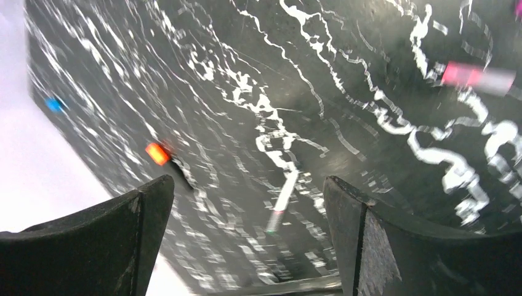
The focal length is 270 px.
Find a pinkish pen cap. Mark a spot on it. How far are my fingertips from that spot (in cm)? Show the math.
Where the fingertips would meet: pixel (247, 182), depth ≈ 14.9 cm
Pinkish pen cap: pixel (490, 80), depth ≈ 18.2 cm
Ahead = object depth − fingertip depth = 18.2 − 14.9 = 3.3 cm
Right of the fingertips ≈ 16.6 cm
Down from the fingertips ≈ -6.6 cm
Distance = √(ahead² + right² + down²) = √(3.3² + 16.6² + (-6.6)²) = 18.2 cm
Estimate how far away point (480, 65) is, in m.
0.184
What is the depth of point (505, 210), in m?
0.216
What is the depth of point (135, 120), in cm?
47.4
